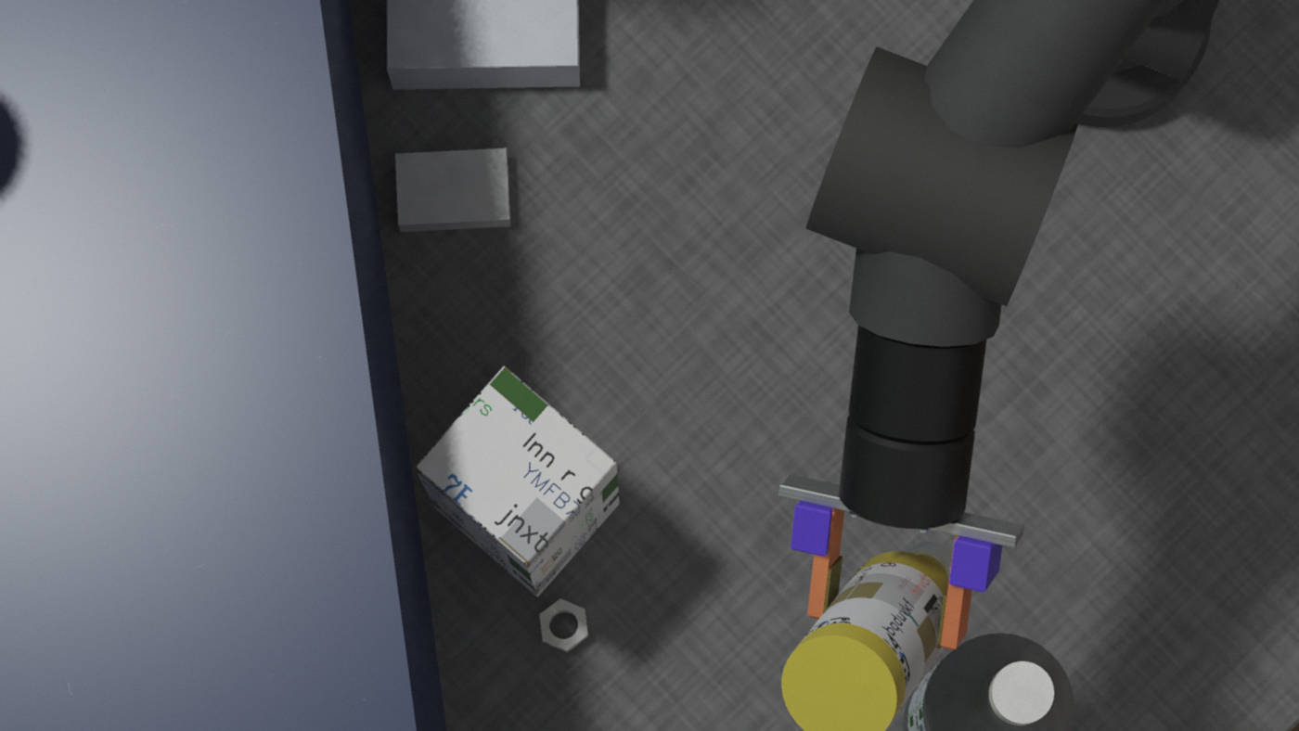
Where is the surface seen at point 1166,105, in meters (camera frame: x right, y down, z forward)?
(0.299, -0.150, 2.141)

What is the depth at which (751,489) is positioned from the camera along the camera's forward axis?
83.21 inches

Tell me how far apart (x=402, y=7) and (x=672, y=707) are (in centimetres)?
42.4

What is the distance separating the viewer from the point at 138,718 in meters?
1.784

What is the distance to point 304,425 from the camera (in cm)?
180.6

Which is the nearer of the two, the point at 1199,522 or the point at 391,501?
the point at 391,501

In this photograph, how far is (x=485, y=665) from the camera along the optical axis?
2.098 meters

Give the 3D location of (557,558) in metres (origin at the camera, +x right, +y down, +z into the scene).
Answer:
(-0.051, 0.106, 2.035)

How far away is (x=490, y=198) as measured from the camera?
2.118 metres

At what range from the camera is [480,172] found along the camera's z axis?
2.120 metres

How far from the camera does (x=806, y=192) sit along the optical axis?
84.24 inches

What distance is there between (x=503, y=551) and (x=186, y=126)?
0.984ft

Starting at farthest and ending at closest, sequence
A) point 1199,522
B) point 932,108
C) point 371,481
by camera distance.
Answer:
1. point 1199,522
2. point 371,481
3. point 932,108

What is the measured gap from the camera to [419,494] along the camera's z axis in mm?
2113

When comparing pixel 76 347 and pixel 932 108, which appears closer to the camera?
pixel 932 108

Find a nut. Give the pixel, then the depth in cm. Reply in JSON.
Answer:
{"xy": [554, 611], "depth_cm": 208.9}

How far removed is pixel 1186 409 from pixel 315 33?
1.914ft

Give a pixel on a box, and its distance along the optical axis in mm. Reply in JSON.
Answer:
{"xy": [520, 480], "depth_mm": 1923}

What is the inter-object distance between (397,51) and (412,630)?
383mm
